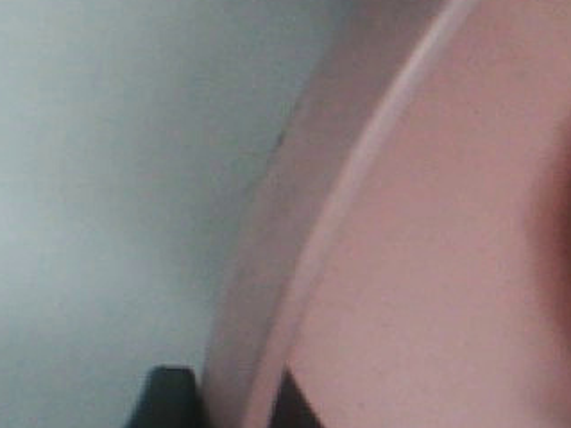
1. What distance separates the spot at pixel (502, 416) from the camera, in centimeters?
13.8 cm.
2. How long would a straight line from the spot at pixel (502, 416) to the spot at pixel (179, 20) be, in centimeters?
Roughly 12.7 cm.
3. distance camera the spot at pixel (409, 239)
Answer in centimeters.
Its depth is about 11.7 cm.
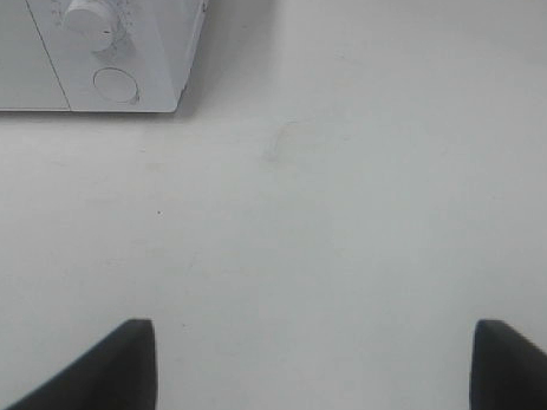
4. What distance separates the spot at pixel (38, 17) from the camera, in centimeters?
46.2 cm.
5. How long would a straight line from the spot at pixel (18, 201) to the spot at pixel (460, 116) be, in centimeters?
Roughly 38.0 cm.
6. distance camera the spot at pixel (1, 236)
Answer in centimeters.
Its depth is about 45.9 cm.
